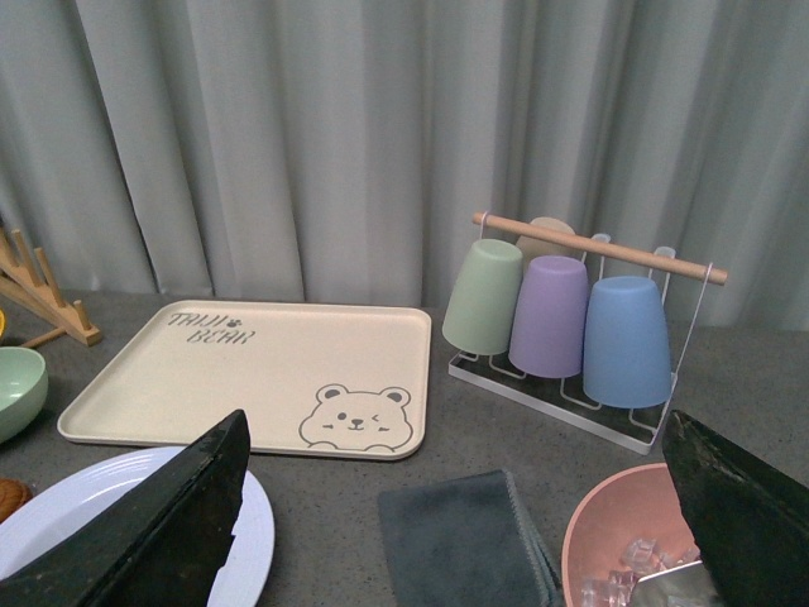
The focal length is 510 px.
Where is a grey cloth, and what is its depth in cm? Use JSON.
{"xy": [463, 543], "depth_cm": 39.6}
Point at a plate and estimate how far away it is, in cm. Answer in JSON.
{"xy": [76, 507], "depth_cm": 40.9}
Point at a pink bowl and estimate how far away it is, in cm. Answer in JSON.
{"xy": [631, 543], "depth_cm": 35.5}
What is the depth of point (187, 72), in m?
0.610
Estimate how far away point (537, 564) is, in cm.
37.6
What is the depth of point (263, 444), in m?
0.500
